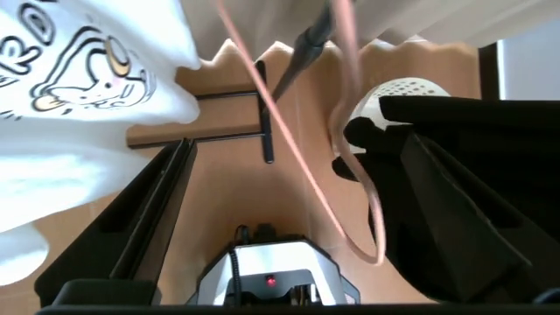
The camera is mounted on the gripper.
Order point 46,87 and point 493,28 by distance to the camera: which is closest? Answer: In the depth comparison of point 46,87 and point 493,28, the closer one is point 46,87.
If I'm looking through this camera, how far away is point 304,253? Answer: From the lens, point 304,253 is about 36.9 inches away.
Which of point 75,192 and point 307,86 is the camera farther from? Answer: Between point 75,192 and point 307,86, the more distant from the lens is point 307,86.
